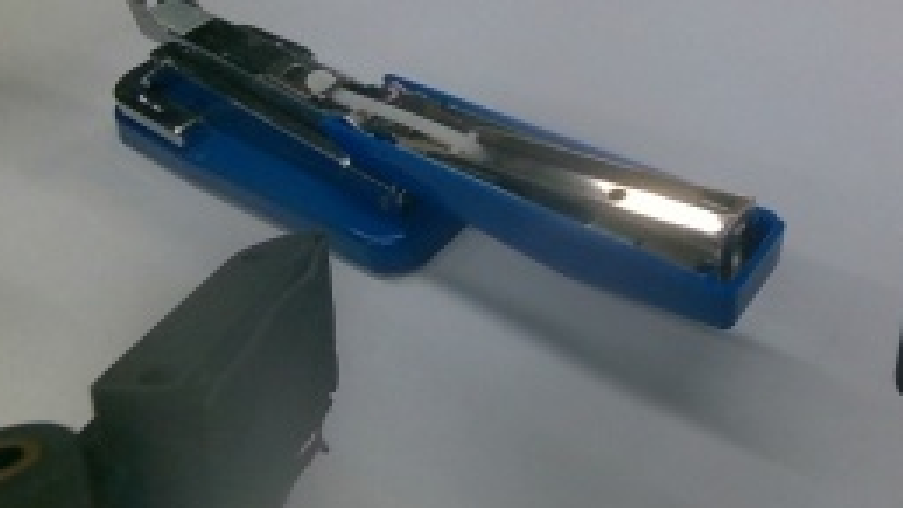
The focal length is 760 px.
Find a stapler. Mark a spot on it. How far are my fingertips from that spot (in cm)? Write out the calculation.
Where the fingertips would meet: at (608, 267), depth ≈ 11.2 cm
Stapler: at (453, 166), depth ≈ 17.3 cm
Forward = object depth - fingertip depth = 17.3 - 11.2 = 6.1 cm
Right of the fingertips ≈ -3.0 cm
Down from the fingertips ≈ -1.9 cm
Total distance = √(forward² + right² + down²) = √(6.1² + (-3.0)² + (-1.9)²) = 7.1 cm
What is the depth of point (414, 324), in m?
0.181
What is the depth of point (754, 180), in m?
0.209
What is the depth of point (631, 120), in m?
0.234
